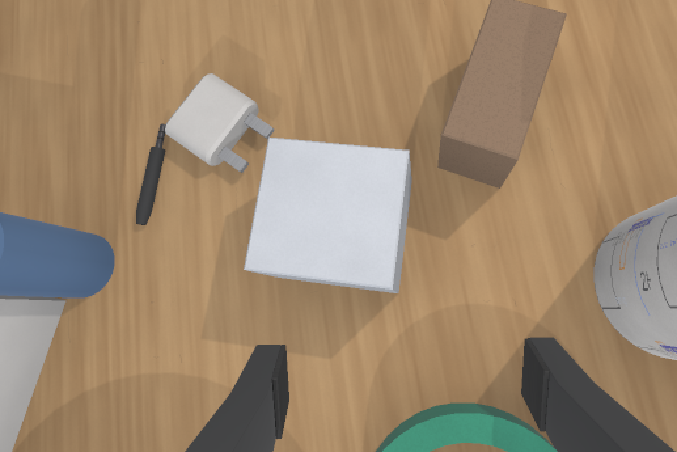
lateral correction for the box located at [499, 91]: right
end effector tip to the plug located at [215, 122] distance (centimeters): 17
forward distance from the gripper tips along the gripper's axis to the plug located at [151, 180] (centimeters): 14
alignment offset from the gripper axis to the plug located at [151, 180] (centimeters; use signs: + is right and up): (-12, 2)
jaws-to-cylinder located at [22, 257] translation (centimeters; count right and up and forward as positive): (-15, 0, 7)
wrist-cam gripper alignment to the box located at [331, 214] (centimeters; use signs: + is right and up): (-2, 2)
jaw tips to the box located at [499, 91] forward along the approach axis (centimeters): 9
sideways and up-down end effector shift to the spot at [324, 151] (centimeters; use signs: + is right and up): (-3, 4)
